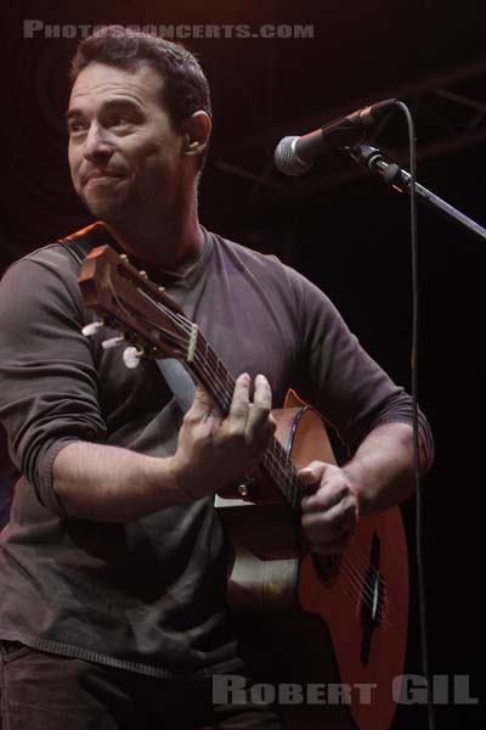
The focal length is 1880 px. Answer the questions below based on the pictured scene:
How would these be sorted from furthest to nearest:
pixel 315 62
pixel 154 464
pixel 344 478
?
pixel 315 62 → pixel 344 478 → pixel 154 464

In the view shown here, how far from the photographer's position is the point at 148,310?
3721 millimetres

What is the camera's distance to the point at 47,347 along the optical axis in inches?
170

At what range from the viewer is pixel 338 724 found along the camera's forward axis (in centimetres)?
502

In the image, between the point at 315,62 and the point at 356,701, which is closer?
the point at 356,701

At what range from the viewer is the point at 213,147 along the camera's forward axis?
429 inches

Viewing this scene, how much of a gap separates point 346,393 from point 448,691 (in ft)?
12.8

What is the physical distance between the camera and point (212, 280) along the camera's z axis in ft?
17.3

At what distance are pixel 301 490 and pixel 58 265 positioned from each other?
0.83 meters

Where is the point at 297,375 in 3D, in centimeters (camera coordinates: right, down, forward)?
(16, 3, 564)

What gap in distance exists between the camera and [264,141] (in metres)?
10.8

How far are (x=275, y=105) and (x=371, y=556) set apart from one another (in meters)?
5.48

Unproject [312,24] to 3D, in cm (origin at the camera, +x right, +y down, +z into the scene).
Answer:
(37, -182, 1009)

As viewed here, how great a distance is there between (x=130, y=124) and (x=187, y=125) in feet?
1.42

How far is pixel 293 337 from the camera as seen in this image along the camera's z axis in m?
5.44

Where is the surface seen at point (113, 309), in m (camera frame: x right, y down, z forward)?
(-0.24, -0.10, 3.48)

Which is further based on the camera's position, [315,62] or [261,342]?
[315,62]

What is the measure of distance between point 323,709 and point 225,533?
0.56m

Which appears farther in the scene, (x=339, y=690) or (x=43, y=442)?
(x=339, y=690)

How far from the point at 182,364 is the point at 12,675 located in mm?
841

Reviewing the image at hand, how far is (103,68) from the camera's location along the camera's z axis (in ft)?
16.6

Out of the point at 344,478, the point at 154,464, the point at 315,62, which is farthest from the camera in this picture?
the point at 315,62

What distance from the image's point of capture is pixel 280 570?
468 centimetres
